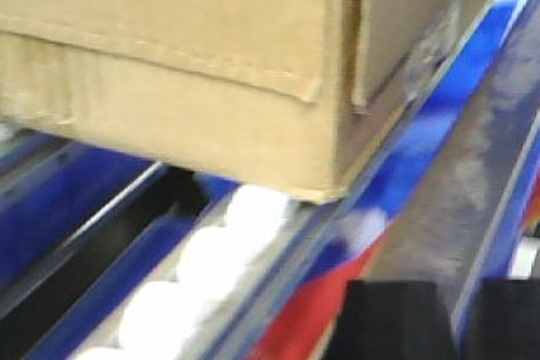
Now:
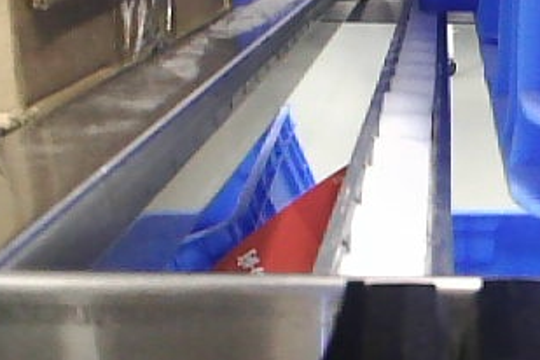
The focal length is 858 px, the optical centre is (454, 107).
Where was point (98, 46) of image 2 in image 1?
[395, 93]
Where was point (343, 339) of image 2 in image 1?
on the gripper
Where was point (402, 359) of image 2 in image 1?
on the gripper
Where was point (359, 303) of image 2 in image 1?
on the gripper
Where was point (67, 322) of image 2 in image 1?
out of view
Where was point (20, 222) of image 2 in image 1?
out of view
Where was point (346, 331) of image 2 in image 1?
on the gripper
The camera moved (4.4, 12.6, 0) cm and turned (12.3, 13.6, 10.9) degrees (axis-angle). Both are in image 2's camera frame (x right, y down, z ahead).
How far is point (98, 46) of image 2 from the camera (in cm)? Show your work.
Same point in image 1: (395, 93)
Lens distortion: small
With the camera's turn undone = (395, 93) rotated by (-12.3, -13.6, -10.9) degrees = (196, 316)
Parallax in y = 316 - 46 = 270 px
Pixels from centre = 316 - 107 = 209 px
Depth = (focal length * move down - pixels from centre * move ahead) / parallax = (858 * 12.6 - 209 * 0) / 270 = (10810.8 - 0) / 270 = 10810.8 / 270 = 40.0 cm
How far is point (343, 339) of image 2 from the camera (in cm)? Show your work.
Same point in image 1: it moves with the camera, so can't triangulate
Depth by eye: about 9.6 cm
